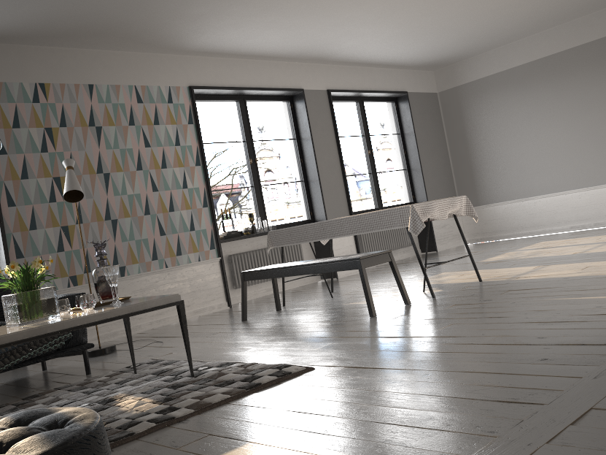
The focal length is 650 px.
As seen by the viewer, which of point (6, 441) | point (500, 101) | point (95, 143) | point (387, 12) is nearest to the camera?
point (6, 441)

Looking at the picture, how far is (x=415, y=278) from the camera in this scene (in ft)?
23.0

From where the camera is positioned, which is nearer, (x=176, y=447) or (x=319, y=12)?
(x=176, y=447)

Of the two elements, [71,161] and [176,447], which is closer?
[176,447]

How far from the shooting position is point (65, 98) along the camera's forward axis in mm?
6533

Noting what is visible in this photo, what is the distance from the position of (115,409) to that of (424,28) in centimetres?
647

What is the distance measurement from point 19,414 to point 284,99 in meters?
7.20

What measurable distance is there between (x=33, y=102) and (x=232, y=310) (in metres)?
2.97

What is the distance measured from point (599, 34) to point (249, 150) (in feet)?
17.0

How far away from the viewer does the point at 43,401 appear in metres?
3.94

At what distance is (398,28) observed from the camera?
313 inches

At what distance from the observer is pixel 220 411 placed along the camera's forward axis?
2980mm

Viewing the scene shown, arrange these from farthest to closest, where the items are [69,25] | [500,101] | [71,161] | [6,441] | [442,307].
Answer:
[500,101], [69,25], [71,161], [442,307], [6,441]

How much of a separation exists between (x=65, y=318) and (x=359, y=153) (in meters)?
53.0

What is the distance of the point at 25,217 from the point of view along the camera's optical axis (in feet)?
20.2

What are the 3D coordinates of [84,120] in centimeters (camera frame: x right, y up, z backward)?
(-223, 110, -665)

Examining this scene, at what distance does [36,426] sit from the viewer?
183 cm

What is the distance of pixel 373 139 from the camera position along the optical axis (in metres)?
57.2

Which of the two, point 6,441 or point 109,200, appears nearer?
point 6,441

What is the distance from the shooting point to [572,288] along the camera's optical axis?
446 centimetres

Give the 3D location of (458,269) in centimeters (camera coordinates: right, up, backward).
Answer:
(172, -46, -714)

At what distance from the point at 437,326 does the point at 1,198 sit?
13.9 ft

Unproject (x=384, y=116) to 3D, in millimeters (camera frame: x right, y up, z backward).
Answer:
(7493, 10169, -58624)
